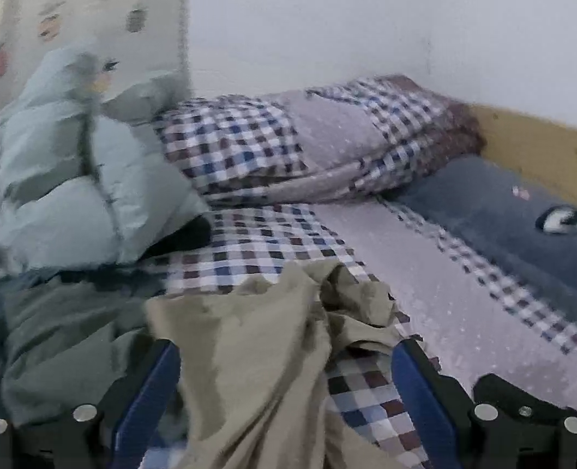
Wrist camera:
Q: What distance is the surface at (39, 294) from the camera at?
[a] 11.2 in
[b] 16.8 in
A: a
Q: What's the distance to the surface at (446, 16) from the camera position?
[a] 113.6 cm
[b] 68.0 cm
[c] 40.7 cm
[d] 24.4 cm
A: a
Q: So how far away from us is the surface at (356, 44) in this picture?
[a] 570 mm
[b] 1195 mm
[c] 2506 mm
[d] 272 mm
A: b
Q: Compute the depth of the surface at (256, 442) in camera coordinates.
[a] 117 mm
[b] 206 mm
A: b
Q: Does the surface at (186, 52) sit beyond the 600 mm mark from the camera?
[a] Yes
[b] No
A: a
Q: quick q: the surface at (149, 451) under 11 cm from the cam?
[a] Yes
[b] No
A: b
